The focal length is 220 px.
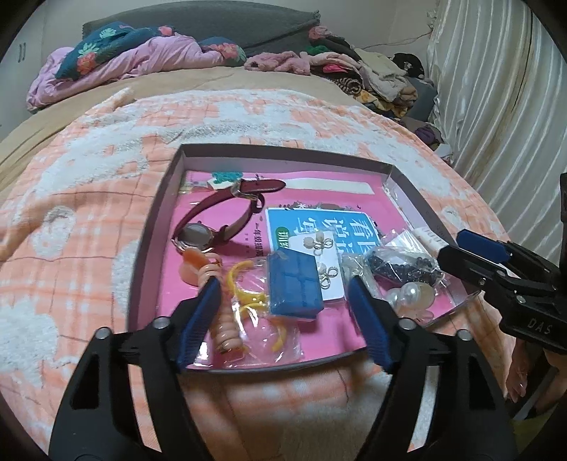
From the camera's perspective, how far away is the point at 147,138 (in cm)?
28.1

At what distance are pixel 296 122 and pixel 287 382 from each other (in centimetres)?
46.2

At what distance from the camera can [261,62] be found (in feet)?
3.315

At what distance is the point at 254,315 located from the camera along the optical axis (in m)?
0.130

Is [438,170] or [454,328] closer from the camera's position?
[454,328]

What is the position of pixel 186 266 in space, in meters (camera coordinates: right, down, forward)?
(-0.070, 0.030, 0.145)

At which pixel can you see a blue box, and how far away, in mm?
(294, 287), 124 mm

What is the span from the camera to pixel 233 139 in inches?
12.51

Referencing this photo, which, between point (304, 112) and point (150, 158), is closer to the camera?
point (150, 158)

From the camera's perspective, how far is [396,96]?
4.213ft

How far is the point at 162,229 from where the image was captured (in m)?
0.166

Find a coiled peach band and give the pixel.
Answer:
(227, 330)

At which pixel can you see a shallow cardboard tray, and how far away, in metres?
(156,227), 0.153 metres

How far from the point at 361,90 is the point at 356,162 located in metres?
1.479

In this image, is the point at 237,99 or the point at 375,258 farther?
the point at 237,99

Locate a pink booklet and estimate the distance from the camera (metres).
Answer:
(340, 333), 0.145 metres

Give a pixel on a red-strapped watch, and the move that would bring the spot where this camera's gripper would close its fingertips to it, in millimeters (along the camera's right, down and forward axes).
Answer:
(198, 241), offset (-68, -22, 37)

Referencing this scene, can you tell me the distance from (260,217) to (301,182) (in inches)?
3.39

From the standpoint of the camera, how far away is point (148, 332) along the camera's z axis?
0.065 meters

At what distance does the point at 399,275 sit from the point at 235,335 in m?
0.139

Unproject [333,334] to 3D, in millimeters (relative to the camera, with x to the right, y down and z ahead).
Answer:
(38, 80, 144)

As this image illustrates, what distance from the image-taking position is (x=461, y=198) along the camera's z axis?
368 mm
